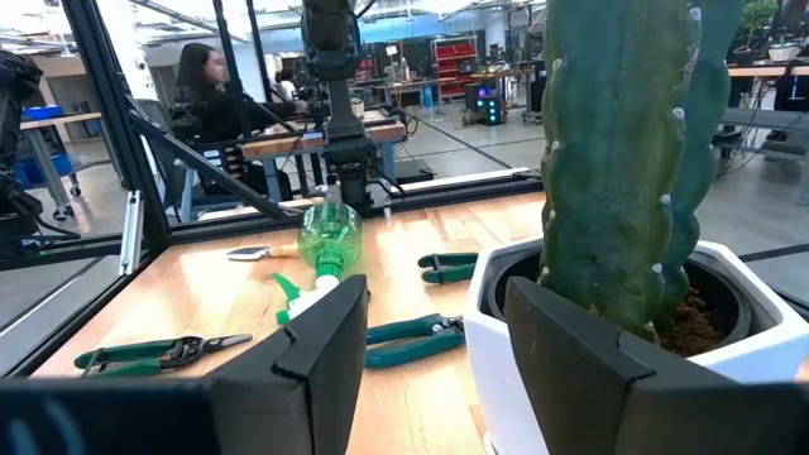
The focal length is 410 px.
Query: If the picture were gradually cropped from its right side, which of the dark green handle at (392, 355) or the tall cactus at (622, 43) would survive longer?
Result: the dark green handle
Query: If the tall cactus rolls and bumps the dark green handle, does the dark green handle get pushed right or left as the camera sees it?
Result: left
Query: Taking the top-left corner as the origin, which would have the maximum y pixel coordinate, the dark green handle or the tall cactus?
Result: the dark green handle
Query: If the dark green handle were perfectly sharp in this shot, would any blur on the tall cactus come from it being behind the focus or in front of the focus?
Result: in front of the focus
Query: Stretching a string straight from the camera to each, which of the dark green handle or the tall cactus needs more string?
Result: the dark green handle
